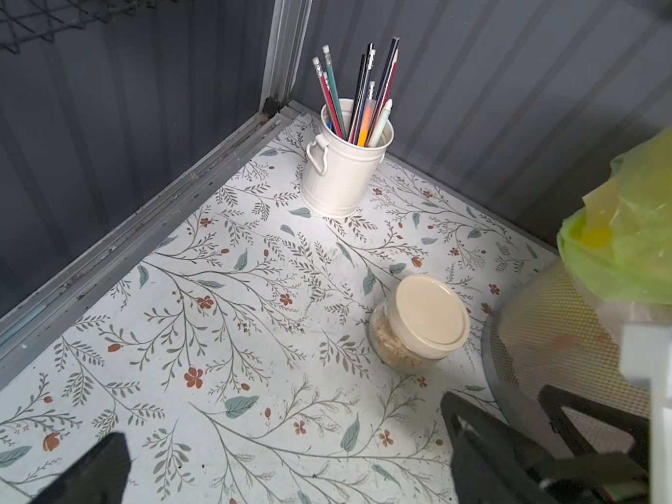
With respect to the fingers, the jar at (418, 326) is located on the right.
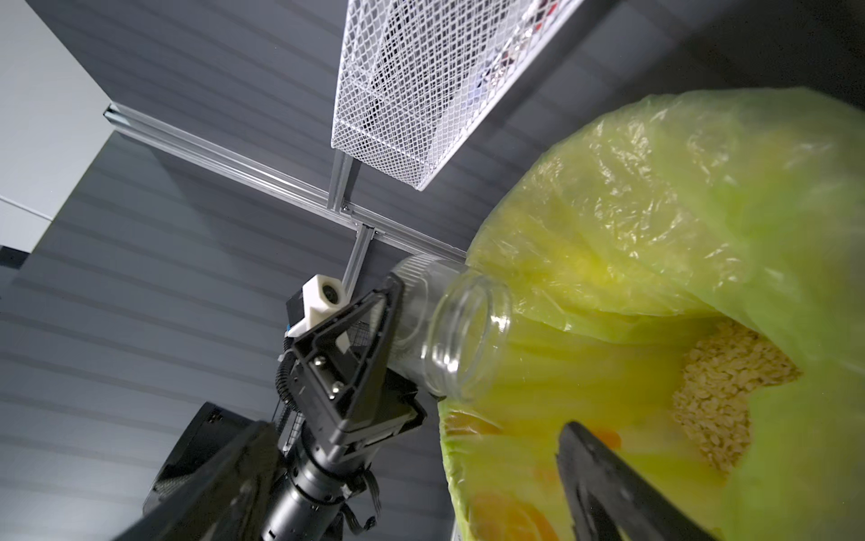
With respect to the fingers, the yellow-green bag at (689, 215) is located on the right.
